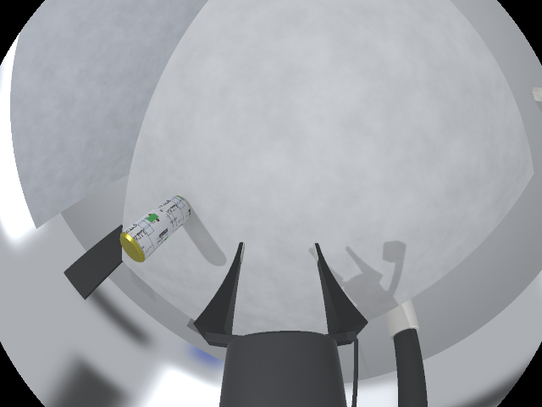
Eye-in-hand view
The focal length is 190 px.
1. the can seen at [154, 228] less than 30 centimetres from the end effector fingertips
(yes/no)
Yes
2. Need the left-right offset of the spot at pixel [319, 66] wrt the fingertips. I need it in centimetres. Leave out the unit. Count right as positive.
5.0
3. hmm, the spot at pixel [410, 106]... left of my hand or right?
right
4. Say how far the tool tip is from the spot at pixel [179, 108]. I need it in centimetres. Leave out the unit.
24.9
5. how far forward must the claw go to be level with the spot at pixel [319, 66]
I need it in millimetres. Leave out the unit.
111
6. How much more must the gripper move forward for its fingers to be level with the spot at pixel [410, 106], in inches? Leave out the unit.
3.3
